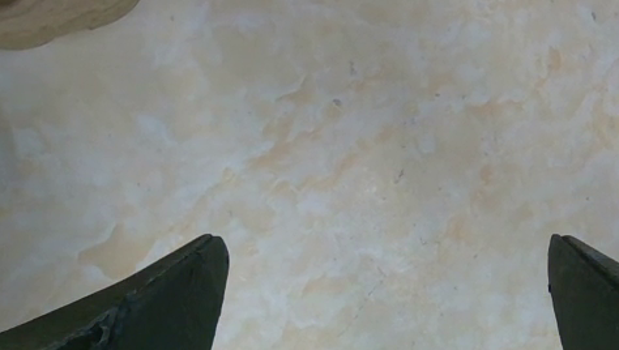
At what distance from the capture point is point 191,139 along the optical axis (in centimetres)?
36.2

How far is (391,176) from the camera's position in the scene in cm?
40.0

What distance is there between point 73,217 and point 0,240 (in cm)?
3.8

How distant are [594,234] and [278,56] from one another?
303 millimetres

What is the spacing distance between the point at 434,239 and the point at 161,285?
32.3 centimetres

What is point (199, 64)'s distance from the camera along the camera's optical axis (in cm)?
36.2

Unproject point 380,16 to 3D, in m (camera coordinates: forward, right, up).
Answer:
(0.394, 0.051, 0.111)

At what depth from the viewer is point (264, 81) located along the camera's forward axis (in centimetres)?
37.3

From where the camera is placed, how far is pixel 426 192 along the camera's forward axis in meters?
0.409

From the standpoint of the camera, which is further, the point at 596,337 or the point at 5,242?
the point at 5,242

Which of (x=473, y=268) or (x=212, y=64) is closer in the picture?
(x=212, y=64)

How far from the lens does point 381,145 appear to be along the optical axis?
39.8cm

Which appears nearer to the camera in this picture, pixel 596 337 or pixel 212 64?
pixel 596 337

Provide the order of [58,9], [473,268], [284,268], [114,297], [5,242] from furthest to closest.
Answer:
[473,268], [284,268], [5,242], [58,9], [114,297]

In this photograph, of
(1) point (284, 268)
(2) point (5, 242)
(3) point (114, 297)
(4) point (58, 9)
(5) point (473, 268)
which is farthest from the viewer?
(5) point (473, 268)

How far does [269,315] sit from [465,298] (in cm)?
15.1

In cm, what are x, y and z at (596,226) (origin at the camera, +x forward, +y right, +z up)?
(45.4, 24.5, -4.4)

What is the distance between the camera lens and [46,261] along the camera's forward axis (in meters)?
0.343

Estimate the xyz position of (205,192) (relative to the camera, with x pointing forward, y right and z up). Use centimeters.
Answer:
(36.6, -6.4, -1.1)

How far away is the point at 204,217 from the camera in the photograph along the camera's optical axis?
1.200 feet

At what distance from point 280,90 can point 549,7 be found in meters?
0.233

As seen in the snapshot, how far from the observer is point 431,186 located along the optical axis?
409 mm

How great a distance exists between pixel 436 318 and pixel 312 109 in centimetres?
18.0
